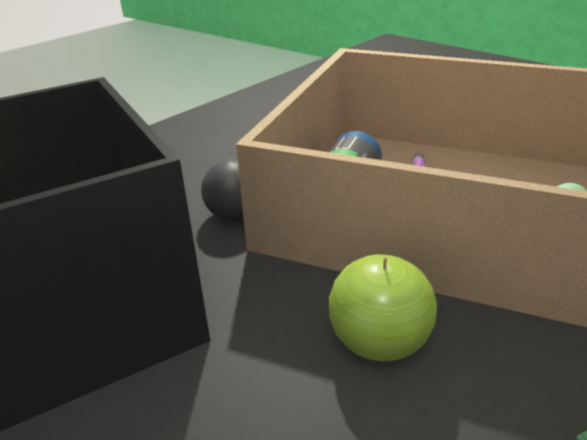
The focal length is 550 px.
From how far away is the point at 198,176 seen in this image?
2.269 feet

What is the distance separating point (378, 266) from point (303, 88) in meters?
0.270

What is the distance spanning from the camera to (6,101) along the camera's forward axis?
46.9 centimetres

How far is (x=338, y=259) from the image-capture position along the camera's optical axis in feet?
1.701

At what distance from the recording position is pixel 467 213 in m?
0.440

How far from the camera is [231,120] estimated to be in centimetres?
83.4

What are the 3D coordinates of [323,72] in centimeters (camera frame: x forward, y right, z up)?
(64.5, 3.5, 17.5)

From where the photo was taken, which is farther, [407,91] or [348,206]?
[407,91]

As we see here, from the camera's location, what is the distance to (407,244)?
1.571 ft

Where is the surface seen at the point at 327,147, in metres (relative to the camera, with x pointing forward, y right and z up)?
(0.713, 0.044, 0.095)

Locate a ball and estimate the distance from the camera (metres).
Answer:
(223, 190), 0.562 metres

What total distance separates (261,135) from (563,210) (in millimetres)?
265

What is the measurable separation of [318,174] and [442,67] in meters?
0.295

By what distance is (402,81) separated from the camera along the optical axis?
70.1cm

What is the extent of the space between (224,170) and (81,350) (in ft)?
0.789

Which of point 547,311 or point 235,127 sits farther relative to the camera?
point 235,127

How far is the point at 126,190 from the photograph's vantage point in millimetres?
353

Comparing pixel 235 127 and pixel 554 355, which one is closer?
pixel 554 355
